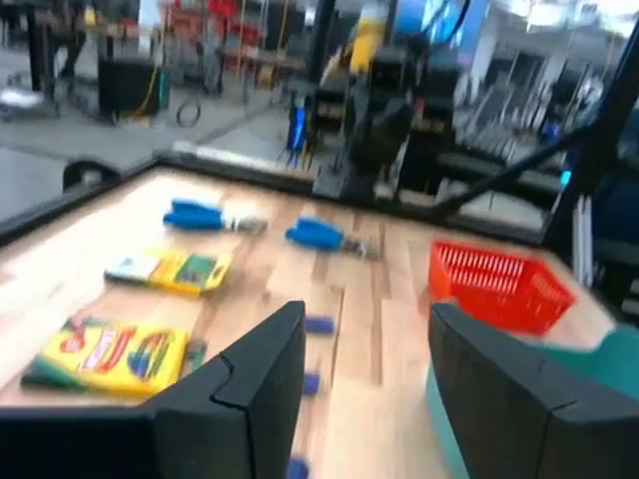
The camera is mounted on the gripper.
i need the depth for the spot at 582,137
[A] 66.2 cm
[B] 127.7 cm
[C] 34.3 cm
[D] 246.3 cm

[A] 66.2 cm

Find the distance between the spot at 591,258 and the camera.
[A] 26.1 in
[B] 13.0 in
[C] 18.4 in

[A] 26.1 in

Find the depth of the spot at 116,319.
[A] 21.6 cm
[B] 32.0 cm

[B] 32.0 cm

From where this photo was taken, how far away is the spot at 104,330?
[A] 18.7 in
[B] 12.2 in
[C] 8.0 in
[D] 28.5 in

[B] 12.2 in

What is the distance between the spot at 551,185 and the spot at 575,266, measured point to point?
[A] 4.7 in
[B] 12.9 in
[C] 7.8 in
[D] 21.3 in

[C] 7.8 in

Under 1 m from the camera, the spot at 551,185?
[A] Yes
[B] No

[A] Yes

